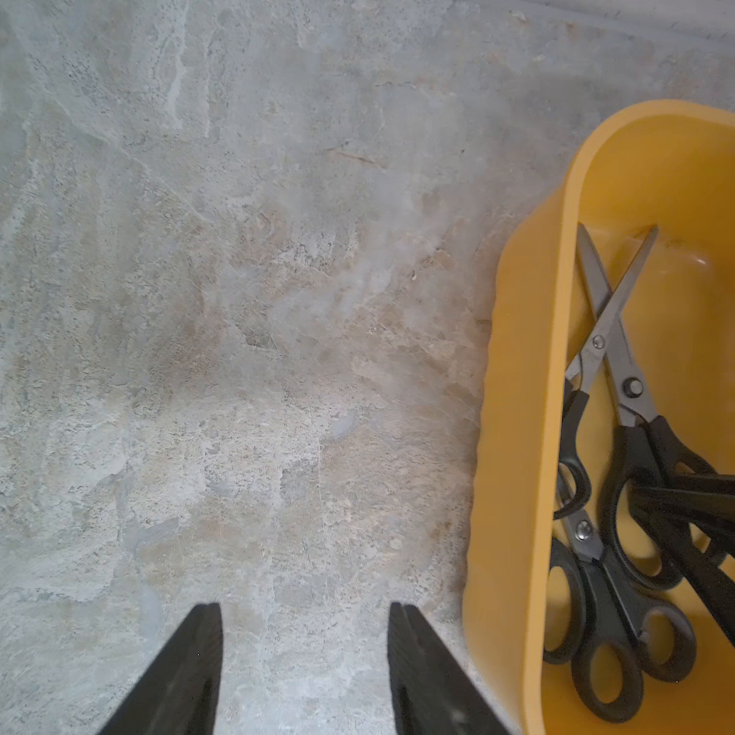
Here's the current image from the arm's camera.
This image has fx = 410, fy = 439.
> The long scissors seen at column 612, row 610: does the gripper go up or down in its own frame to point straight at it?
down
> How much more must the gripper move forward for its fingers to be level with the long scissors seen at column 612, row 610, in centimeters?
roughly 6.3 cm
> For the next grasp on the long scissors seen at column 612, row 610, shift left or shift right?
right
